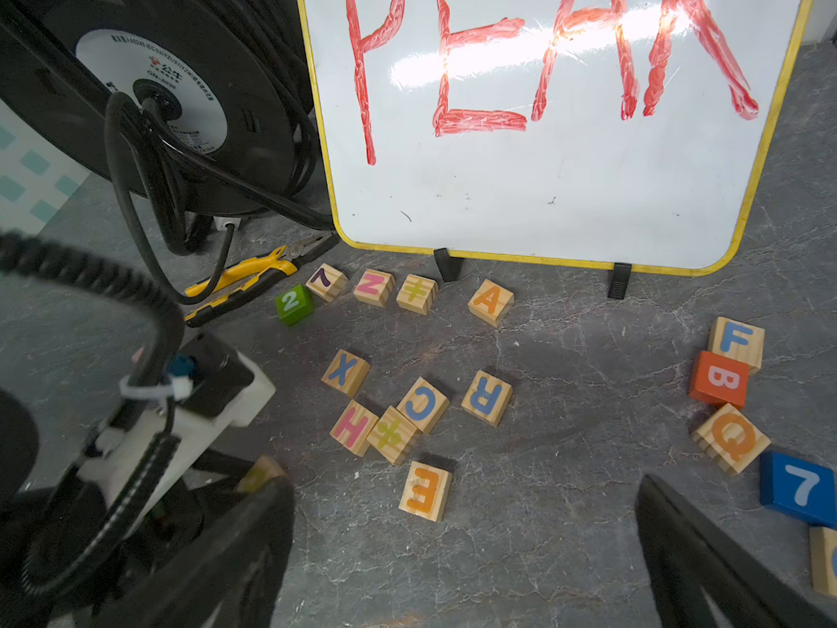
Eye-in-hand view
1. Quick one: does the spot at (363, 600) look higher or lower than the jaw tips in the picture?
In the picture, the spot at (363, 600) appears lower than the jaw tips.
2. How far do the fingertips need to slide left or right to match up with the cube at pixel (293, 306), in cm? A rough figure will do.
17 cm to the left.
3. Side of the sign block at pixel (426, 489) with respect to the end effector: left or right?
Left.
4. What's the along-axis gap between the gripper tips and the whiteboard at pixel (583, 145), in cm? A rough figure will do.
Around 23 cm forward.
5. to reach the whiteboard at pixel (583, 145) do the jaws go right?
Yes.
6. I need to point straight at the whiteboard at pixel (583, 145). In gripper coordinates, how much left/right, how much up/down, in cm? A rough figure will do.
Shift 9 cm to the right and 7 cm up.
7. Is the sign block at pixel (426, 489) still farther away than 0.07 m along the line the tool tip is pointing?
Yes.
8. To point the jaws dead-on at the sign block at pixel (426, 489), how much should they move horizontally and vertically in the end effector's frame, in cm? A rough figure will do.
To line the gripper up with the sign block at pixel (426, 489) in its own frame, it should move 3 cm to the left and 13 cm down.
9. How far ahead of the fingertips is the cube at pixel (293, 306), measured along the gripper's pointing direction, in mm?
251 mm along the approach axis.
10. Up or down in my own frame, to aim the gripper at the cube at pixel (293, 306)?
In the gripper's own frame, the vertical direction toward the cube at pixel (293, 306) is down.
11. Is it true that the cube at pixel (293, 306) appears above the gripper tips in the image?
Yes.
